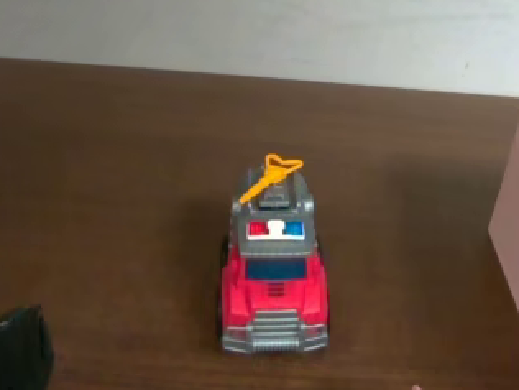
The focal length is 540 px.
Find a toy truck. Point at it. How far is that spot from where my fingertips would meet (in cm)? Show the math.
Where the fingertips would meet: at (301, 333), depth ≈ 9.5 cm
Toy truck: at (273, 316), depth ≈ 27.8 cm
Forward = object depth − fingertip depth = 27.8 − 9.5 = 18.3 cm
Right of the fingertips ≈ -1.6 cm
Down from the fingertips ≈ 5.6 cm
Straight-line distance = √(forward² + right² + down²) = √(18.3² + (-1.6)² + 5.6²) = 19.2 cm
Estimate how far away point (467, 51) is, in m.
0.61
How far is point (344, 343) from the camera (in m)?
0.30
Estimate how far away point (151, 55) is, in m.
0.64
